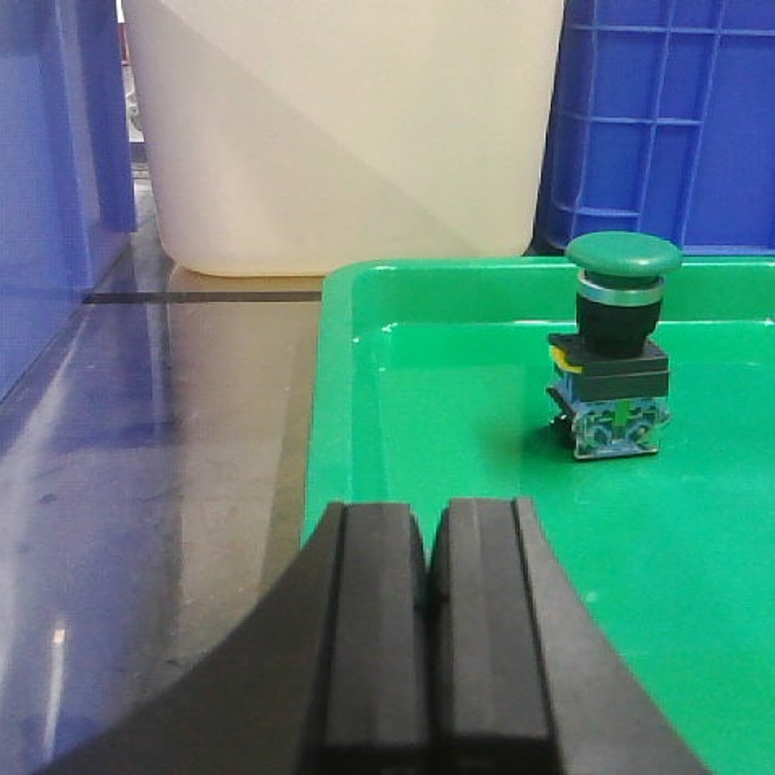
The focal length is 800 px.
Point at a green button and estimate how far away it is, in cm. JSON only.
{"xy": [612, 254], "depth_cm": 26.0}
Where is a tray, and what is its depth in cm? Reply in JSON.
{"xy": [766, 565], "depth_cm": 23.9}
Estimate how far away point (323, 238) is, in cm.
44.5
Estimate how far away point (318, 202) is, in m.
0.43
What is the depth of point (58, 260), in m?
0.38
